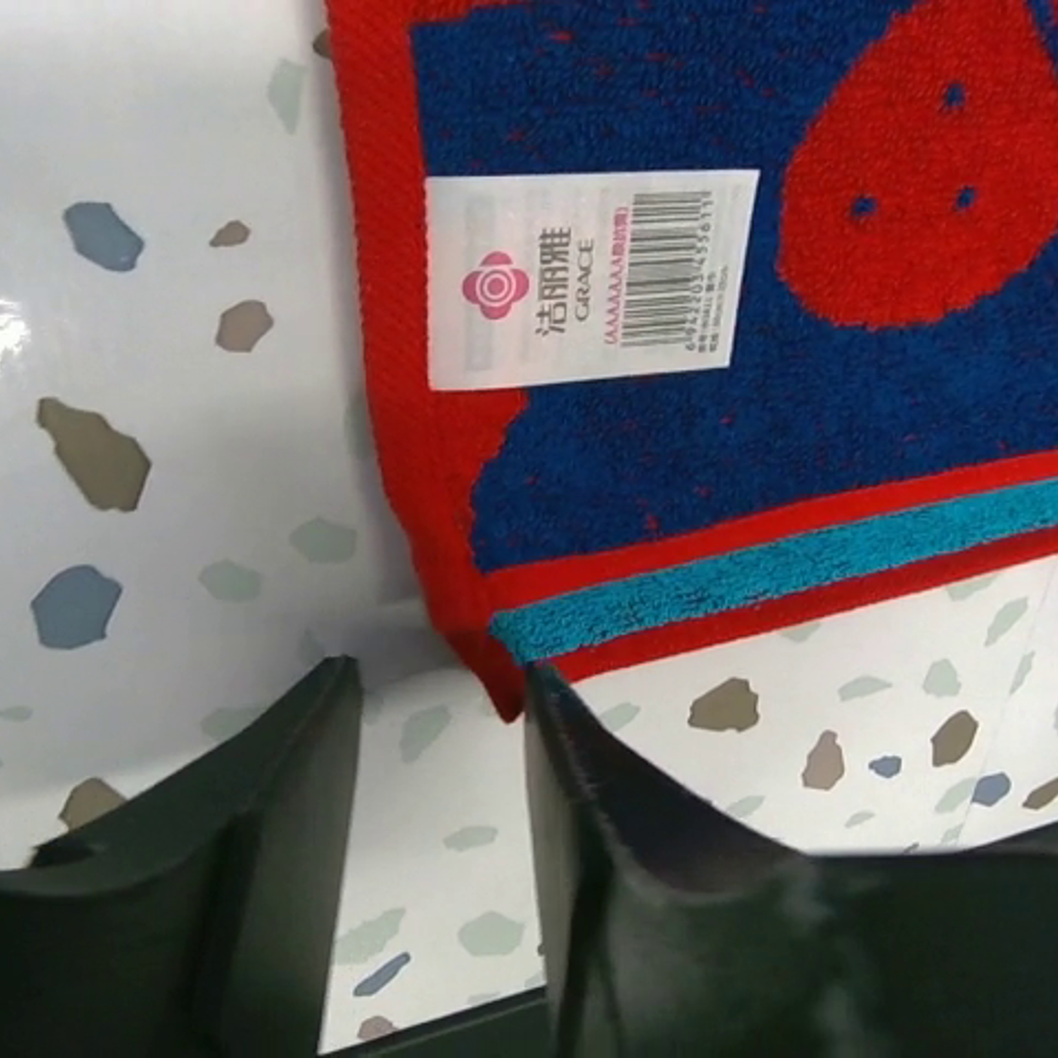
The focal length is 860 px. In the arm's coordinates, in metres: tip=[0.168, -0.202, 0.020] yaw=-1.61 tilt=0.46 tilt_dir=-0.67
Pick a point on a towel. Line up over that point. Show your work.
Towel: pixel (940, 406)
Where the gripper would land: (424, 645)
Gap right in the picture ~ 0.098 m
Gap up in the picture ~ 0.040 m
Picture right, in the arm's axes = (cos(yaw), sin(yaw)) = (cos(-1.61), sin(-1.61)) = (-0.039, -0.999)
Picture up, in the arm's axes = (-sin(yaw), cos(yaw)) = (0.999, -0.039)
Move = gap right * picture right + gap up * picture up = 0.098 * (-0.039, -0.999) + 0.040 * (0.999, -0.039) = (0.036, -0.099) m
Target = tip + move = (0.168, -0.202) + (0.036, -0.099) = (0.204, -0.301) m
Length of the move = sqrt(0.036**2 + (-0.099)**2) = 0.105 m
Lined up before moving (within 0.02 m)? 0.105 >= 0.02, so no
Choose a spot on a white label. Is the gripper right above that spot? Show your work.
White label: pixel (576, 276)
Where the gripper would land: (424, 645)
Gap right in the picture ~ 0.022 m
Gap up in the picture ~ 0.066 m
Picture right, in the arm's axes = (cos(yaw), sin(yaw)) = (cos(-1.61), sin(-1.61)) = (-0.039, -0.999)
Picture up, in the arm's axes = (-sin(yaw), cos(yaw)) = (0.999, -0.039)
Move = gap right * picture right + gap up * picture up = 0.022 * (-0.039, -0.999) + 0.066 * (0.999, -0.039) = (0.065, -0.025) m
Target = tip + move = (0.168, -0.202) + (0.065, -0.025) = (0.233, -0.227) m
Length of the move = sqrt(0.065**2 + (-0.025)**2) = 0.070 m
Lined up (within 0.02 m)? 0.070 >= 0.02, so no
